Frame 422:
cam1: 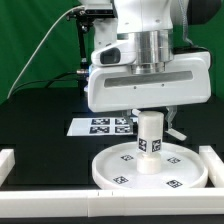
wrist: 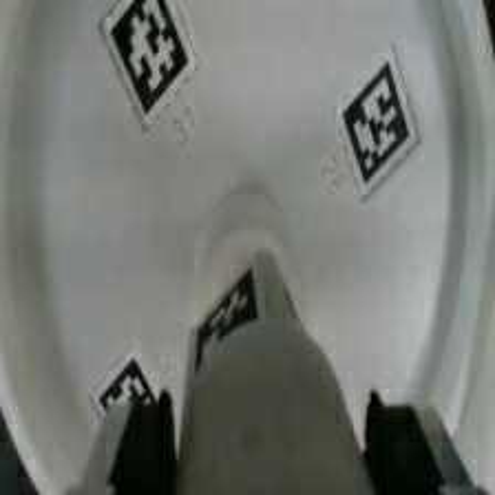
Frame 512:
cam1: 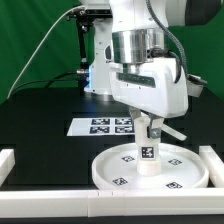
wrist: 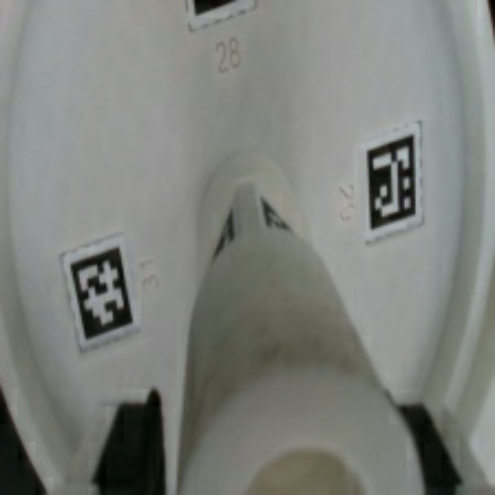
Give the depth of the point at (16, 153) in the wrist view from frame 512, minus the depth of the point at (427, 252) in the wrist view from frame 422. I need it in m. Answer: -0.023 m
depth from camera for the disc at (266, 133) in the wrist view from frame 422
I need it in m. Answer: 0.141 m
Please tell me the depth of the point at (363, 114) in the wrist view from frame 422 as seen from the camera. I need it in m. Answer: 0.141 m
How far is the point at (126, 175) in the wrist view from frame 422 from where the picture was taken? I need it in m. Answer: 0.142 m
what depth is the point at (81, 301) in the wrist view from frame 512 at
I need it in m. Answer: 0.147 m
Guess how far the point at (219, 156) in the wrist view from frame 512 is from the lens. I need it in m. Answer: 0.142 m
